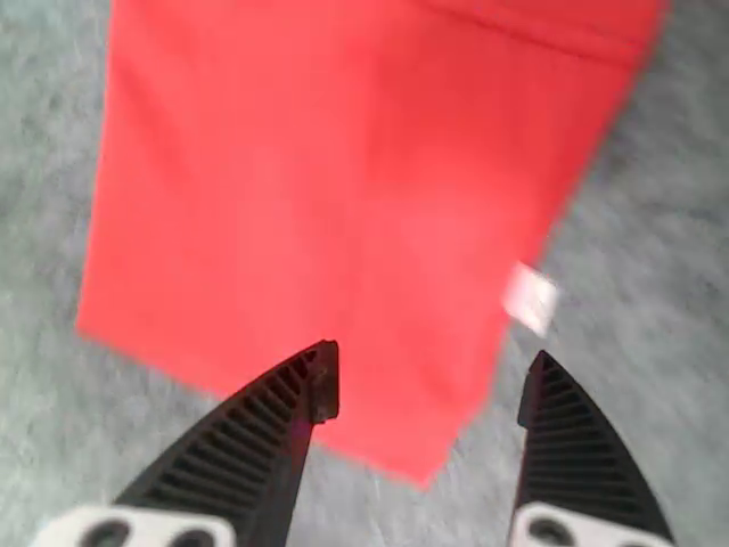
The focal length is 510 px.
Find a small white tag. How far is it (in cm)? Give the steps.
Location: (530, 299)
Endpoints: (505, 289), (554, 309)
Apparent span = √((554 − 505)² + (309 − 289)²) = 53 px
Physical span ≈ 1.9 cm
Distance = focal length × physical span ÷ apparent span = 510 × 1.9 ÷ 53 = 18.3 cm
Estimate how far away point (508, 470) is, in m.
0.204
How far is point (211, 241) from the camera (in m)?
0.201
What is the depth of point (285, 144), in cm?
18.8
